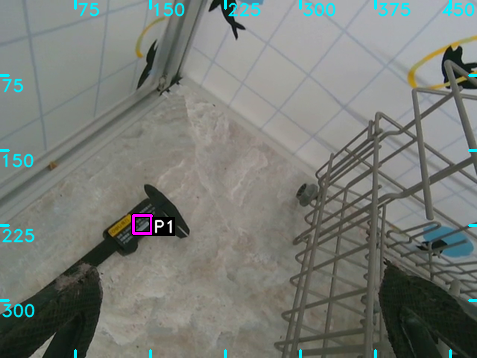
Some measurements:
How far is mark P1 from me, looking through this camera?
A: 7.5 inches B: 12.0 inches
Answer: B: 12.0 inches
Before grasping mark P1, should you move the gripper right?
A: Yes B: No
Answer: B: No
